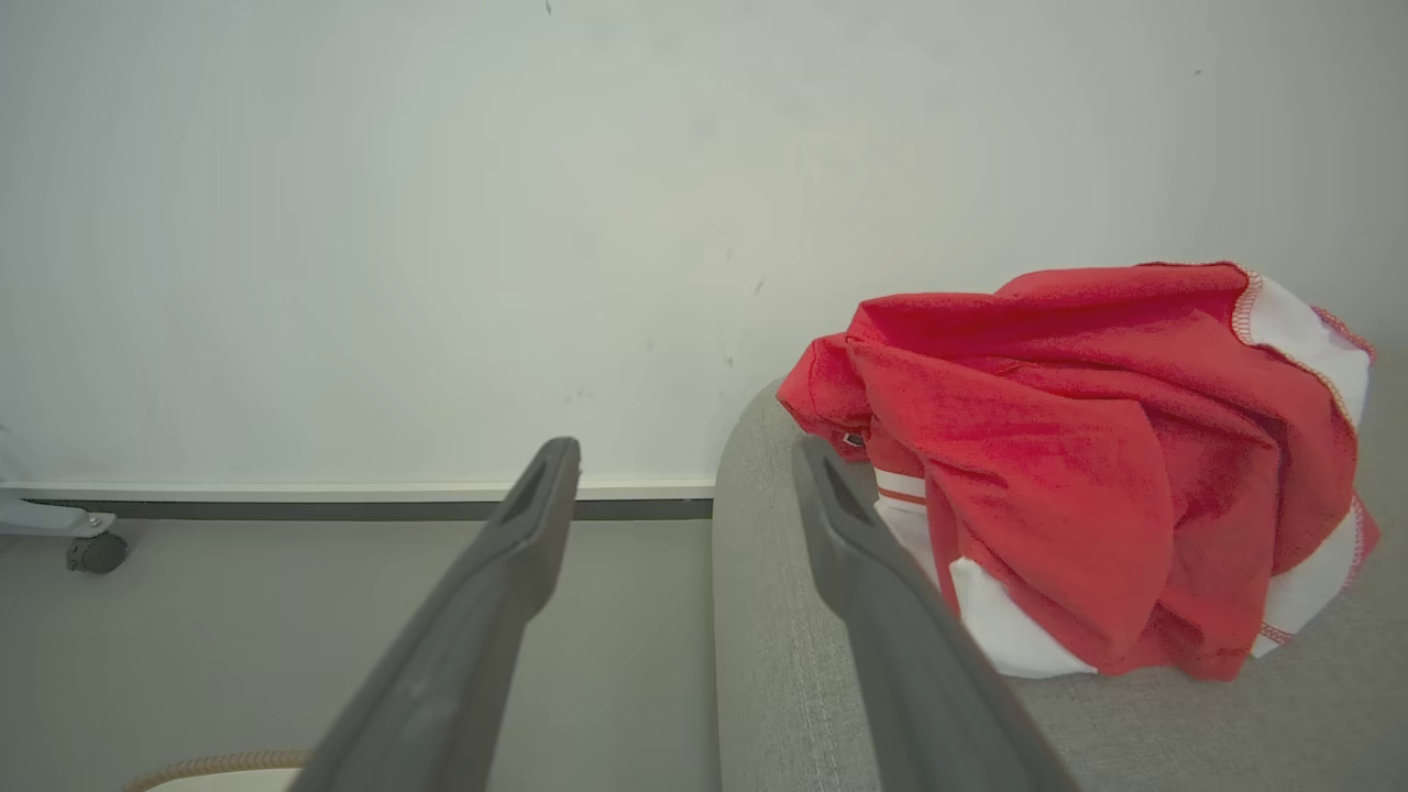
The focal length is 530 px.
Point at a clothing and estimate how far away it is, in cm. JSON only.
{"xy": [1101, 473], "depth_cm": 18.7}
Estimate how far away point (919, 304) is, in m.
0.235
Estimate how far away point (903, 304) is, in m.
0.238
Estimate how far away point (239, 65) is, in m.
0.428
